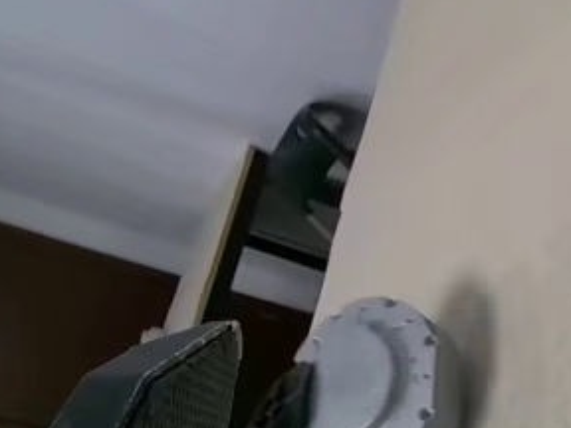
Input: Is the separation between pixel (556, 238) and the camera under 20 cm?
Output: No.
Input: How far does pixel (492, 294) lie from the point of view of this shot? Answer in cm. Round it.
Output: 34 cm.
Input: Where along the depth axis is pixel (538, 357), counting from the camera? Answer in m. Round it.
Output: 0.29 m.
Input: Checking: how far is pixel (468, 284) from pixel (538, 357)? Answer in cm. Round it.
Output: 9 cm.
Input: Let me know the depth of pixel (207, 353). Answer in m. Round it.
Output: 0.09 m.
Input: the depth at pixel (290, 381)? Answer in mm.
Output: 362 mm.
